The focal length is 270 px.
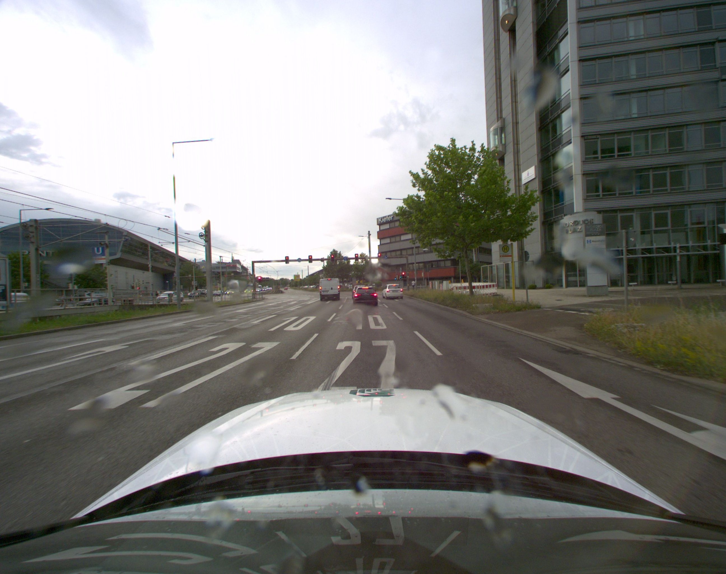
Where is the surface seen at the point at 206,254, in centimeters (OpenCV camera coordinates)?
(-1392, -258, 2331)

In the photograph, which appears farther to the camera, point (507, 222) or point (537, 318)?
point (507, 222)

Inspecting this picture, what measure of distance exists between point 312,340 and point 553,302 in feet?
47.0

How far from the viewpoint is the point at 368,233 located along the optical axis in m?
53.5

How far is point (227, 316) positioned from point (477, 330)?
12.1 metres

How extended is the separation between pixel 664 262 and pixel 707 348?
35790 millimetres

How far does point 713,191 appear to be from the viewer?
77.1 feet

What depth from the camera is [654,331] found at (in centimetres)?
593

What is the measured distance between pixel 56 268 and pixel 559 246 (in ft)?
311

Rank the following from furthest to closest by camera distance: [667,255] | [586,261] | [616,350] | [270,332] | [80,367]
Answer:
[667,255] → [586,261] → [270,332] → [616,350] → [80,367]

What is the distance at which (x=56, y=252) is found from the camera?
5808 cm

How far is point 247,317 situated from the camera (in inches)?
527

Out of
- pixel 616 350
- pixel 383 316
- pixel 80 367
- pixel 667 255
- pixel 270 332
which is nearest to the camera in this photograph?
pixel 80 367

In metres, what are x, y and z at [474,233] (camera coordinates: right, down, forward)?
(5.34, -2.55, 13.62)

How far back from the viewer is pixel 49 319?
1197 centimetres

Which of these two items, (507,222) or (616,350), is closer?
(616,350)

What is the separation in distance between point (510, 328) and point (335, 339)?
5840 millimetres

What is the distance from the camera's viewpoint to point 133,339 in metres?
8.31

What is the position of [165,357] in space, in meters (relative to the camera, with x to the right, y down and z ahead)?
(-4.45, 1.57, 5.96)

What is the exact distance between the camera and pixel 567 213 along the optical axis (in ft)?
88.5

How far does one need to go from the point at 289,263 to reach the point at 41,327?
2863 cm

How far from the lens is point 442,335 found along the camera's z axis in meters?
7.98

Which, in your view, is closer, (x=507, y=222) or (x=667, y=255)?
(x=507, y=222)
